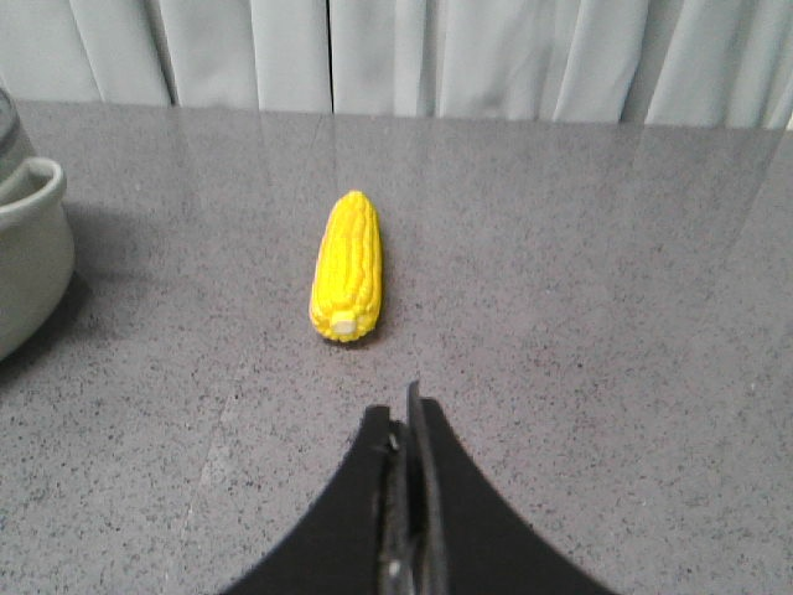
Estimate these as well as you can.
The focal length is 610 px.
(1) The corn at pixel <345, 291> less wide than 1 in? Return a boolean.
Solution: false
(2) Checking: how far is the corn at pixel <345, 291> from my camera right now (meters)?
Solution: I'd say 0.415 m.
